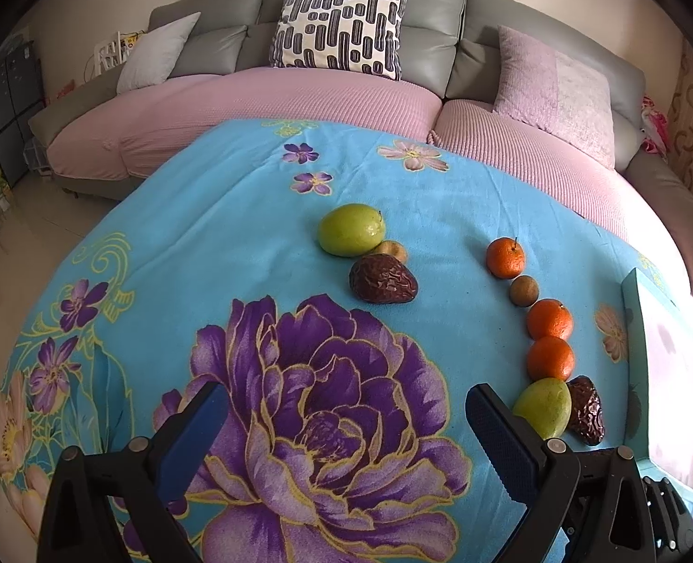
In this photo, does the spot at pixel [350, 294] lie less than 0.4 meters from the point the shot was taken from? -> Yep
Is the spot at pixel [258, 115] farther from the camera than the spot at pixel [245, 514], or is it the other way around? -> the spot at pixel [258, 115]
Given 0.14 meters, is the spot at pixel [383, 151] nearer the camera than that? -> Nope
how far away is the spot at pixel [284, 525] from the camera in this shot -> It's roughly 0.099 meters from the lens.
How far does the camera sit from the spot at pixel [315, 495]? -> It's about 0.112 meters away.
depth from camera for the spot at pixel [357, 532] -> Somewhere near 0.100 meters.
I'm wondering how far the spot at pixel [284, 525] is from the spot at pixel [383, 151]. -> That's roughly 0.362 meters.
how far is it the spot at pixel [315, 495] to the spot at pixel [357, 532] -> I'd say 0.030 meters.
